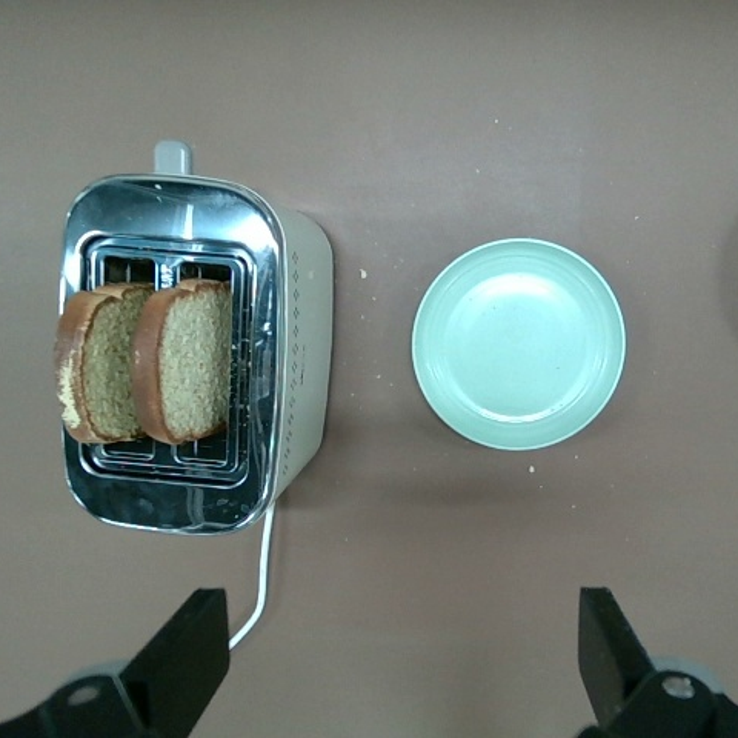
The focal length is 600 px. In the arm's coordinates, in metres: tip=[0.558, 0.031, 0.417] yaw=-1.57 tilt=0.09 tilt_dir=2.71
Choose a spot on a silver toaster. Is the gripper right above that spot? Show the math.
Silver toaster: pixel (299, 355)
Where the gripper would land: (448, 367)
Offset right in the picture ≈ -0.110 m
Offset up in the picture ≈ 0.029 m
Picture right, in the arm's axes = (cos(yaw), sin(yaw)) = (cos(-1.57), sin(-1.57)) = (0.001, -1.000)
Picture up, in the arm's axes = (-sin(yaw), cos(yaw)) = (1.000, 0.001)
Move = offset right × picture right + offset up × picture up = -0.110 × (0.001, -1.000) + 0.029 × (1.000, 0.001) = (0.029, 0.110) m
Goal = tip + move = (0.558, 0.031) + (0.029, 0.110) = (0.587, 0.141) m
Length of the move = √(0.029² + 0.110²) = 0.114 m
Lined up (within 0.02 m)? 0.114 ≥ 0.02, so no
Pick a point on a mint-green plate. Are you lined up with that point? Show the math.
Mint-green plate: pixel (518, 343)
Where the gripper would land: (448, 367)
Offset right in the picture ≈ 0.067 m
Offset up in the picture ≈ 0.021 m
Picture right, in the arm's axes = (cos(yaw), sin(yaw)) = (cos(-1.57), sin(-1.57)) = (0.001, -1.000)
Picture up, in the arm's axes = (-sin(yaw), cos(yaw)) = (1.000, 0.001)
Move = offset right × picture right + offset up × picture up = 0.067 × (0.001, -1.000) + 0.021 × (1.000, 0.001) = (0.021, -0.067) m
Goal = tip + move = (0.558, 0.031) + (0.021, -0.067) = (0.579, -0.036) m
Length of the move = √(0.021² + (-0.067)²) = 0.070 m
Lined up (within 0.02 m)? 0.070 ≥ 0.02, so no
